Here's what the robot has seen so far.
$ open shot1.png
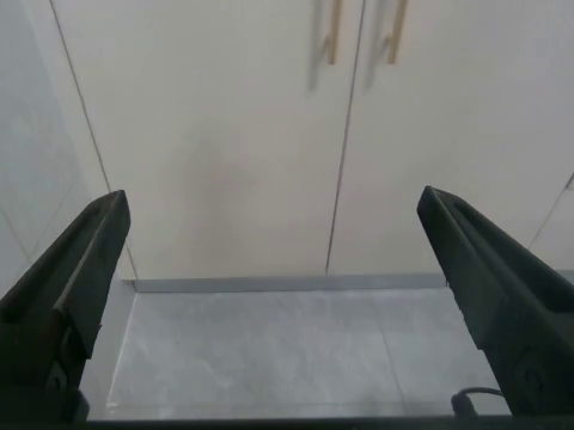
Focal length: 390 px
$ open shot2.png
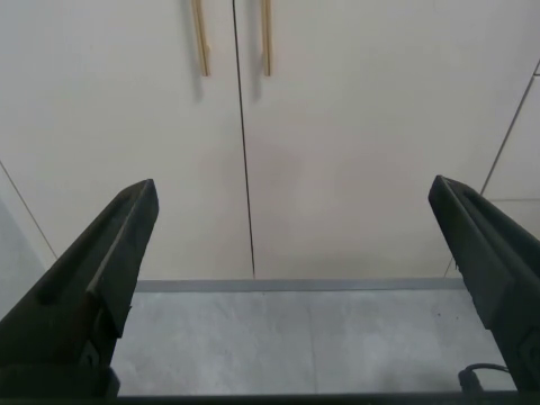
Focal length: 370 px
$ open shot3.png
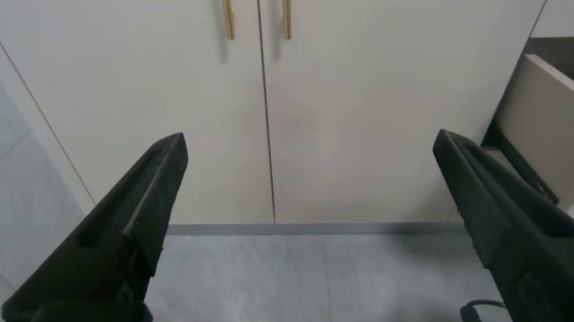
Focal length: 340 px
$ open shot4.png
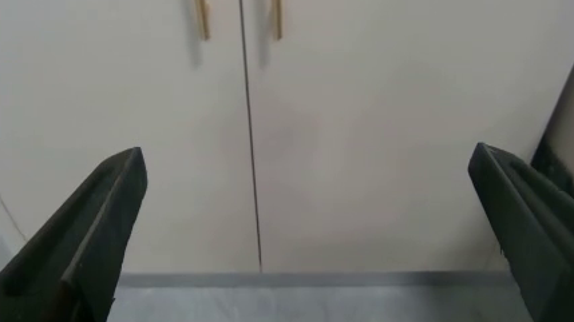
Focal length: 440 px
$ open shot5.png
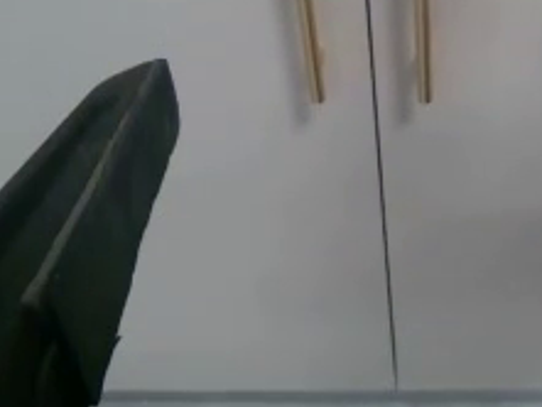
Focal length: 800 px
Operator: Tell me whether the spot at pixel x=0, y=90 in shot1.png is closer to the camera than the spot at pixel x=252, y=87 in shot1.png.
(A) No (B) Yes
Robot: (B)
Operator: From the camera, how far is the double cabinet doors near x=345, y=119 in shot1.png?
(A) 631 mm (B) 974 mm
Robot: (A)
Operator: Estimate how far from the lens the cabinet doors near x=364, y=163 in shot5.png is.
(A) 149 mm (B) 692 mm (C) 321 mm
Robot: (B)
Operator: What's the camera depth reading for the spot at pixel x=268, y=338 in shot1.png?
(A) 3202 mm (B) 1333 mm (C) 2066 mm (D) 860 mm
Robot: (D)
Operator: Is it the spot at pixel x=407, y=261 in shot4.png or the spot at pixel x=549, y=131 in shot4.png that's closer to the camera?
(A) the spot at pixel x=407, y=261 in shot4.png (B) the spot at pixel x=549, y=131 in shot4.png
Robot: (B)
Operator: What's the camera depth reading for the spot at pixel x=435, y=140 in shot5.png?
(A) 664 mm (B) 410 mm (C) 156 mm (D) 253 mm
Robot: (A)
